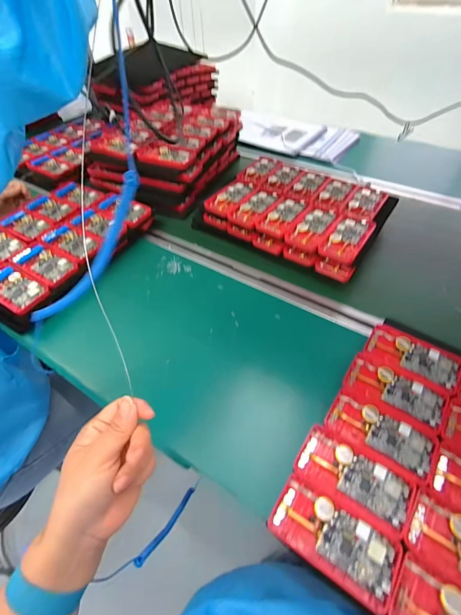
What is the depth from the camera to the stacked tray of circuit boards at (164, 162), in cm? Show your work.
Opposite edges: (87, 172), (242, 127)
Real size across the line of sight ≈ 42.0 cm
Size in the image = √((242 - 87)² + (172 - 127)²) = 161 px
Focal length ≈ 310 px
Depth = focal length × real size / size in the image = 310 × 42.0 / 161 = 80.9 cm
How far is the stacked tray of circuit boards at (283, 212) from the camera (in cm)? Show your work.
Opposite edges: (221, 187), (371, 245)
Real size across the line of sight ≈ 33.6 cm
Size in the image = √((371 - 221)² + (245 - 187)²) = 161 px
Depth = focal length × real size / size in the image = 310 × 33.6 / 161 = 64.7 cm
